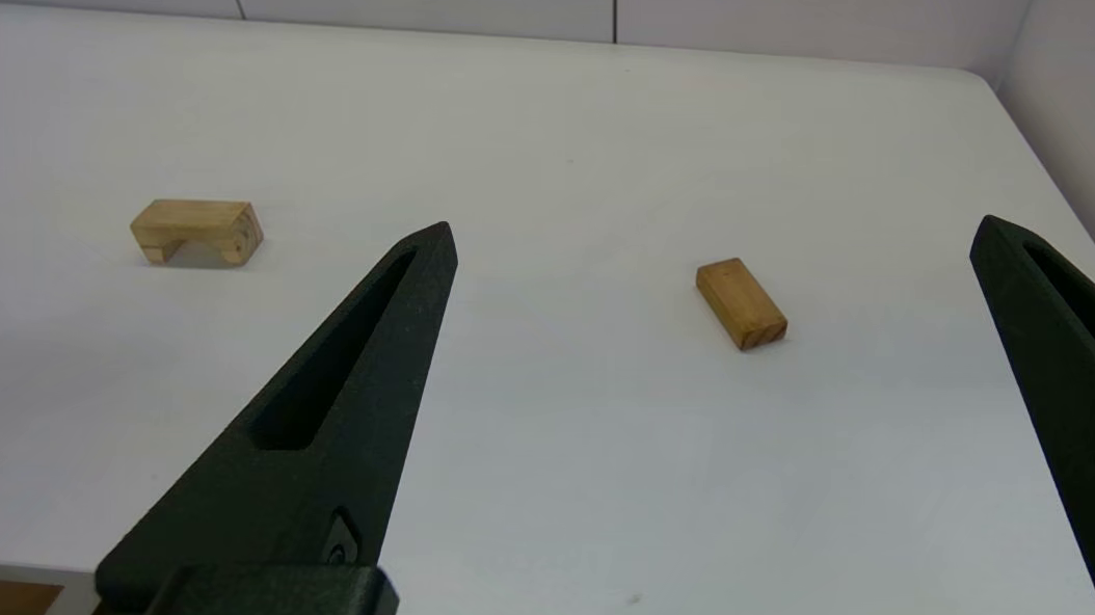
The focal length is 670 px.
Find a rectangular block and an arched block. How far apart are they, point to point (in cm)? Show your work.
Rectangular block: pixel (742, 303), depth ≈ 36.8 cm
Arched block: pixel (195, 230), depth ≈ 38.3 cm
Difference in the image plane ≈ 31.4 cm
Depth difference = 38.3 − 36.8 = 1.5 cm
Total distance = √(difference in the image plane² + depth difference²) = √(31.4² + 1.5²) = 31.4 cm
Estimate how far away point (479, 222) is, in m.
0.441
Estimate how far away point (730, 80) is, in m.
0.629
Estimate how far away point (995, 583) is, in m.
0.267
